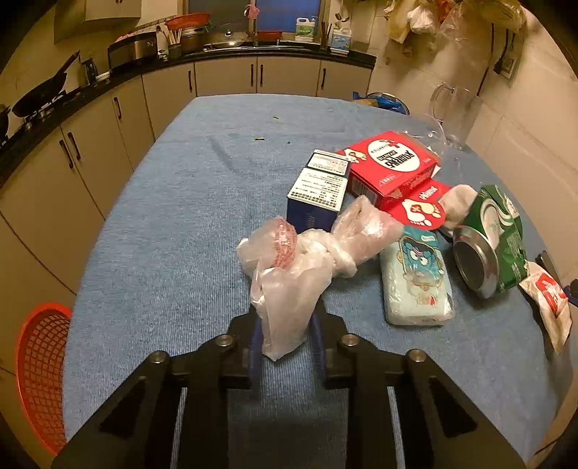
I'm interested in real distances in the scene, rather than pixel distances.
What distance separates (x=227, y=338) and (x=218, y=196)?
13.5cm

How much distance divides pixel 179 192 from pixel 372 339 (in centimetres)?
19.6

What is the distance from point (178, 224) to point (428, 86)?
1.053 metres

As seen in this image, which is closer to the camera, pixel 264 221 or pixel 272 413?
pixel 272 413

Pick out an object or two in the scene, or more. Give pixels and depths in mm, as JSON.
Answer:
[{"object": "blue tablecloth", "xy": [163, 224], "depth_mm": 160}]

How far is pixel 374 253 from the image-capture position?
121 mm

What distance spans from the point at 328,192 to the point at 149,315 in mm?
141

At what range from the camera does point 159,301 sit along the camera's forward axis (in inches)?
4.75

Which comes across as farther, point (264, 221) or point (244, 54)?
point (244, 54)

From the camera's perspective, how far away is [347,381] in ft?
0.210

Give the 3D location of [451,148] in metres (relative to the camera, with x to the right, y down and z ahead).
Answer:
(0.362, -0.201, 0.354)

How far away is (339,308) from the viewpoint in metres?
0.130

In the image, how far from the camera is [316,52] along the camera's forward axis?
0.942 m

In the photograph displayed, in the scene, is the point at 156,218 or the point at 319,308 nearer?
the point at 319,308

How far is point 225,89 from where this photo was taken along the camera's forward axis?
1065 millimetres

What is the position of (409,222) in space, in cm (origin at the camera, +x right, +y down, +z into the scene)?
(10.9, -1.6, 17.3)

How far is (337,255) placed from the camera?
11.6 cm

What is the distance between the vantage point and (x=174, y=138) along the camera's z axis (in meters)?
0.254
